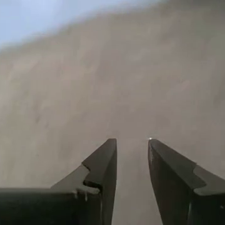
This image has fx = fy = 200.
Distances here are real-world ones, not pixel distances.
What is the direct line distance between the point at (93, 156) and the point at (183, 177)? Answer: Roughly 1.4 inches in a straight line.
What is the direct line distance between the point at (67, 178) and the point at (203, 176)? Answer: Roughly 1.7 inches in a straight line.
What is the direct line distance between the point at (185, 162) and the point at (198, 160)? Answer: Roughly 3.9 inches in a straight line.
Please compare the point at (93, 156) and the point at (195, 187) and say which is nearer to the camera. Answer: It's the point at (195, 187).
Please tell me the depth of the point at (183, 177) as seen from the camera. Answer: Looks like 2.6 inches.
Depth estimate for the point at (198, 160), please. Answer: Depth: 6.4 inches.
